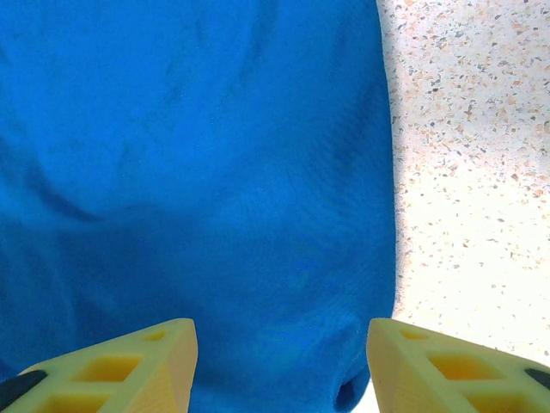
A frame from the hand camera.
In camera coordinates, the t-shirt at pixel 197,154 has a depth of 24.5 centimeters.
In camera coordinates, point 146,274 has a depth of 25.4 centimeters.
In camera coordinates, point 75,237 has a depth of 27.9 centimeters.
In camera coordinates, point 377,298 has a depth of 19.6 centimeters.
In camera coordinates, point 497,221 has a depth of 18.2 centimeters.
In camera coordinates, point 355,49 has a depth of 20.9 centimeters.
